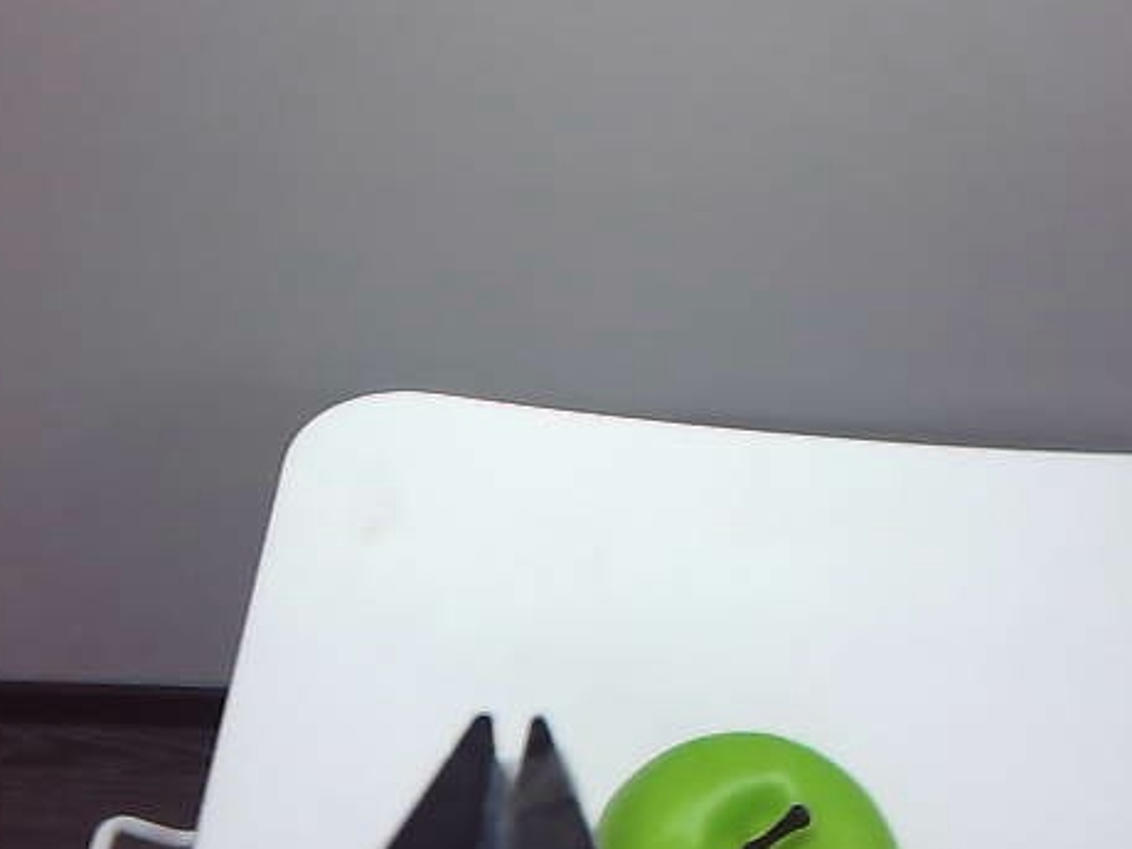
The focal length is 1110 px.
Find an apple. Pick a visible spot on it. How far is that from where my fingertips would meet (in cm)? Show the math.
Where the fingertips would meet: at (504, 760), depth ~ 9.5 cm
Apple: at (754, 830), depth ~ 26.9 cm
Forward = object depth - fingertip depth = 26.9 - 9.5 = 17.4 cm
Right of the fingertips ~ 4.3 cm
Down from the fingertips ~ 8.6 cm
Distance = sqrt(forward**2 + right**2 + down**2) = sqrt(17.4**2 + 4.3**2 + 8.6**2) = 19.9 cm
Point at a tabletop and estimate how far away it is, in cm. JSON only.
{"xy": [840, 559], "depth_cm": 44.3}
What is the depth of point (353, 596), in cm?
39.8
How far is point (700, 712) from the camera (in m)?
0.38
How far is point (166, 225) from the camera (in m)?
0.79
